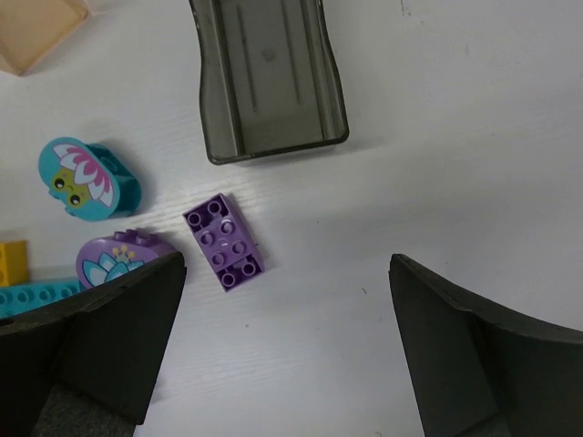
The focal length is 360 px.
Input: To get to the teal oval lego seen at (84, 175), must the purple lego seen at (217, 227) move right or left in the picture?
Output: Left.
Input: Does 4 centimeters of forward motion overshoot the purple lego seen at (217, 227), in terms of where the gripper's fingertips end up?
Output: No.
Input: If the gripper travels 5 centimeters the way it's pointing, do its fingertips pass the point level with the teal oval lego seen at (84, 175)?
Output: No.
